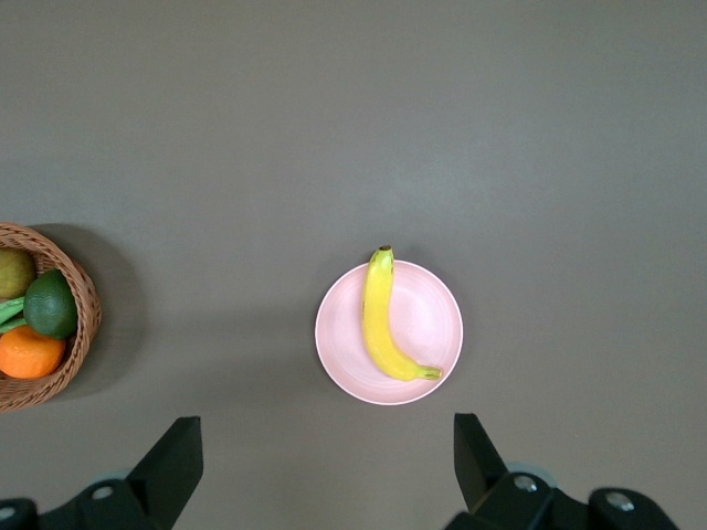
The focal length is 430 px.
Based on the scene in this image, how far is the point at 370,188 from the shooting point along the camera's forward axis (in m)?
0.58

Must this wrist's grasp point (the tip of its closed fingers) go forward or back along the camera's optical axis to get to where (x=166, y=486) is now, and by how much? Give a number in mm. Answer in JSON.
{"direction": "back", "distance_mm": 43}

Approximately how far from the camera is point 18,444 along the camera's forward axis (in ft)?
2.03

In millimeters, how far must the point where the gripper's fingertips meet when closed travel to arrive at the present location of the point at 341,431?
478

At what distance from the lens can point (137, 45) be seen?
22.86 inches

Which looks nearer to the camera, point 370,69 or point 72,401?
point 370,69

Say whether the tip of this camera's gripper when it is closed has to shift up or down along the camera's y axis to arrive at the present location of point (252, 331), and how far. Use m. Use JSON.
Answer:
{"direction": "down", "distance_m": 0.032}

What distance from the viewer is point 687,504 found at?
0.60 meters

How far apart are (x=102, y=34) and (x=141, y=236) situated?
0.28m

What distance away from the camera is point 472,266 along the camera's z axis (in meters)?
0.59

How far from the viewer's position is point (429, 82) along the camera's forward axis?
22.60 inches

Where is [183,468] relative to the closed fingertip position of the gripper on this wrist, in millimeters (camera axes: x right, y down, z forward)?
(-43, 4, -31)

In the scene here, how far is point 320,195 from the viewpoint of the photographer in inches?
23.13

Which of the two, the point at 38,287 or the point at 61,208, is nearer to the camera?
the point at 38,287

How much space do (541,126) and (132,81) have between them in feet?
1.85

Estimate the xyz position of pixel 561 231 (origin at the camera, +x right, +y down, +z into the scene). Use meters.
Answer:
(0.281, -0.049, 0.583)

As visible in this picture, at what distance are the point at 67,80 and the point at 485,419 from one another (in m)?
0.75

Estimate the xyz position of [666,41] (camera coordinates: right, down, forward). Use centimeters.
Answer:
(41.2, -29.9, 56.3)

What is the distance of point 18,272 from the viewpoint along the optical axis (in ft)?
1.80

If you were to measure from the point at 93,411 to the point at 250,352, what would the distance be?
0.814 feet

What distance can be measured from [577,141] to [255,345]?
52.3 cm

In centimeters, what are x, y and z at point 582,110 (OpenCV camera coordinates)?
(30.5, -21.0, 57.2)

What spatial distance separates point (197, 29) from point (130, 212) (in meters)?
0.27

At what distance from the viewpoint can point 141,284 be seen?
1.971 feet
